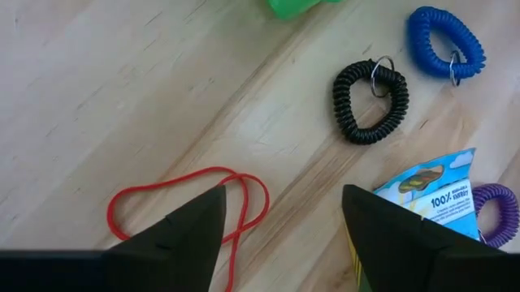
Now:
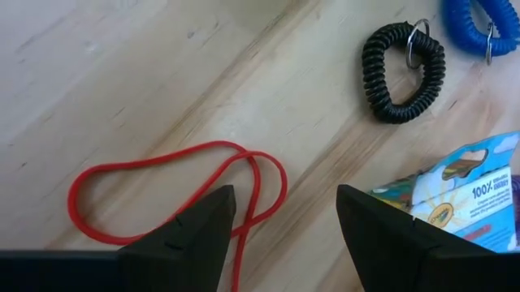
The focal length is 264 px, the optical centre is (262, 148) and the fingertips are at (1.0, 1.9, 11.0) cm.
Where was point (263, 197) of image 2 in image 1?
[251, 209]
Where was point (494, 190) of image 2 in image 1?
[453, 200]
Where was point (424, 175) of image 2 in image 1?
[379, 190]
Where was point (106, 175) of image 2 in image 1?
[132, 196]
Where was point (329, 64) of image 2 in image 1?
[304, 99]
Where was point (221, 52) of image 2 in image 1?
[215, 98]
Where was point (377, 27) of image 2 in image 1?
[344, 66]
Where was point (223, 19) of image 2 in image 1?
[215, 74]
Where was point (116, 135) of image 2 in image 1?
[139, 166]
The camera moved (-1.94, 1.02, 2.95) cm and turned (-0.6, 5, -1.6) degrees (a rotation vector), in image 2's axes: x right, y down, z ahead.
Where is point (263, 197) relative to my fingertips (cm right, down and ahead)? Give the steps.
Match in image 1: (251, 209)
Lens distortion: small
With the camera's turn undone = (251, 209) rotated by (0.6, -5, 1.6) degrees = (226, 206)
Parallax in x = 226 - 263 = -37 px
Pixels from centre = 226 - 262 = -36 px
Depth = (focal length × move right - pixels from centre × move ahead) / parallax = (264 × (-1.94) - (-36) × 2.95) / (-37) = (-512.16 - (-106.2)) / (-37) = -405.96 / (-37) = 11.0 cm
Right of the camera = (x - centre x) × depth / focal length = (263 - 262) × 11.0 / 264 = 0.0 cm
Down from the camera = (y - centre y) × depth / focal length = (197 - 148) × 11.0 / 264 = 2.0 cm
Offset = (right, down, depth) - fingertips = (0.0, 2.0, 11.0) - (1.0, 1.9, 11.0) = (-1.0, 0.1, 0.0) cm
If I closed now, would that point be between the fingertips? yes
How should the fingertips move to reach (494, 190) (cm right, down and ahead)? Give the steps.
Match in image 1: (453, 200)
Lens distortion: small
With the camera's turn undone = (453, 200) rotated by (0.6, -5, 1.6) degrees = (418, 199)
Parallax in x = 418 - 494 = -76 px
Pixels from centre = 418 - 262 = 156 px
Depth = (focal length × move right - pixels from centre × move ahead) / parallax = (264 × (-1.94) - 156 × 2.95) / (-76) = (-512.16 - 460.2) / (-76) = -972.36 / (-76) = 12.8 cm
Right of the camera ≈ 11.4 cm
Down from the camera ≈ 2.1 cm
Offset = (right, down, depth) - fingertips = (11.4, 2.1, 12.8) - (1.0, 1.9, 11.0) = (10.4, 0.2, 1.8) cm
If I closed now, would that point be between the fingertips? no
